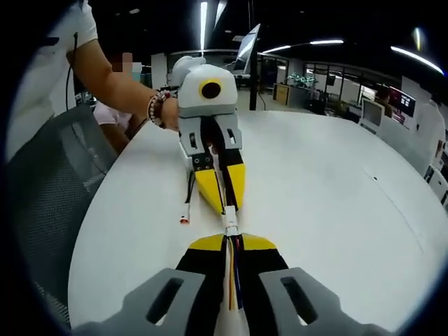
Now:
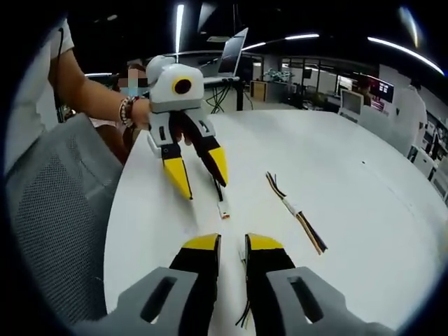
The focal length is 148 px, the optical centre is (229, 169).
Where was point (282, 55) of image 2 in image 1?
[307, 60]
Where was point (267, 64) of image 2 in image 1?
[291, 68]
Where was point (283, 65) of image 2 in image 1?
[308, 70]
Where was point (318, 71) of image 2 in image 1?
[341, 79]
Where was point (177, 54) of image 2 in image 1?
[202, 51]
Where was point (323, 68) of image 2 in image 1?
[346, 77]
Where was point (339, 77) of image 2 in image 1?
[362, 87]
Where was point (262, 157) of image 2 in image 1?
[255, 160]
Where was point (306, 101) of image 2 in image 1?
[329, 109]
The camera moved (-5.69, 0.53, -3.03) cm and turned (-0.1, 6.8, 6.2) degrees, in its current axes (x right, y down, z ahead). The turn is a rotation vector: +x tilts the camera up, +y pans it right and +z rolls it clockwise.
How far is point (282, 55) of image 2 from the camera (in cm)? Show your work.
In image 1: (307, 60)
Lens distortion: too large to triangulate
Estimated depth ≈ 437.9 cm
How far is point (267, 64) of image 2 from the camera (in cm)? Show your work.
In image 1: (291, 68)
Lens distortion: too large to triangulate
Estimated depth ≈ 467.9 cm
